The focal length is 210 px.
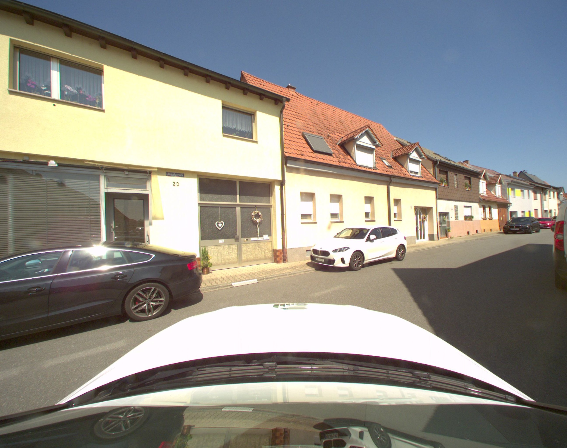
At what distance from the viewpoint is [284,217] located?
8.60 meters

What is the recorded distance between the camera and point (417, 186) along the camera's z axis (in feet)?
47.0

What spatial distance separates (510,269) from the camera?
20.0 feet

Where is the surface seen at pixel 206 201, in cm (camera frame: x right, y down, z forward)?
(-282, -74, 738)

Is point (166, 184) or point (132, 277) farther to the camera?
point (166, 184)

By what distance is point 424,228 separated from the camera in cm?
1580

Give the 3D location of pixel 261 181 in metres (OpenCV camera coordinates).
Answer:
(-1.05, -1.64, 8.53)

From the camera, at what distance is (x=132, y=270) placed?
3.61 meters

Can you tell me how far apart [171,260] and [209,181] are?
401 cm

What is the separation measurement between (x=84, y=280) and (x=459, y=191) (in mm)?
23608

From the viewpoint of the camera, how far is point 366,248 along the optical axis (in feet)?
24.3

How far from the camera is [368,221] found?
11532 millimetres

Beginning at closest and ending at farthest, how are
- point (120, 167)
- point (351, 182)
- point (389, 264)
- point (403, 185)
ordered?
1. point (120, 167)
2. point (389, 264)
3. point (351, 182)
4. point (403, 185)

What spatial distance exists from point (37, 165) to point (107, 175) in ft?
4.21

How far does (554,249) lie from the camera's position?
4.25 m

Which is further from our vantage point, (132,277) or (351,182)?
(351,182)

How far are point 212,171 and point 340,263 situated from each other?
5.20m

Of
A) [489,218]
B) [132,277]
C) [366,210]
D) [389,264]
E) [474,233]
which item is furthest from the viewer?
[489,218]

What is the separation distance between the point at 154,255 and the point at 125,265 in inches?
19.9

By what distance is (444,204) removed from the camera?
1671cm

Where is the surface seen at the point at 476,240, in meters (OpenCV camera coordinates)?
(13.81, 1.24, 15.52)

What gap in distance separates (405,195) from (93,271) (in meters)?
15.0
